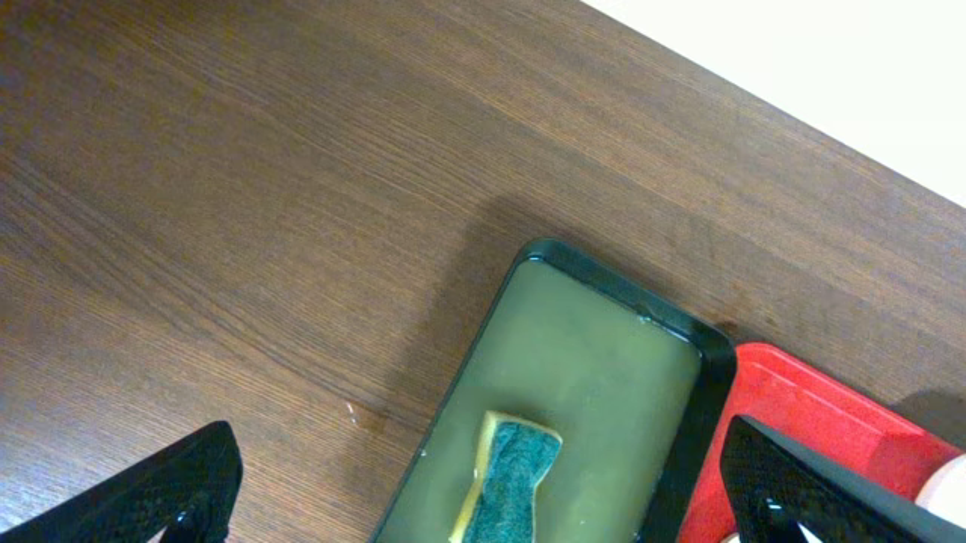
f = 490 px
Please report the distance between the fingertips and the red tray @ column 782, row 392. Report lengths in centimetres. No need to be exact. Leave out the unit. 41
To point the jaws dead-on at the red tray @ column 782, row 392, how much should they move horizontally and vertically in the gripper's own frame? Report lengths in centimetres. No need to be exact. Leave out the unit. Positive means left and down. [-25, 20]
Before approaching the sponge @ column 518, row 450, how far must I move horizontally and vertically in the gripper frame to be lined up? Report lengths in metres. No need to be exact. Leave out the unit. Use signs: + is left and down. [-0.02, 0.19]
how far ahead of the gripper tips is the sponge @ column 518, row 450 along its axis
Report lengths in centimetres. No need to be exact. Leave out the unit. 18
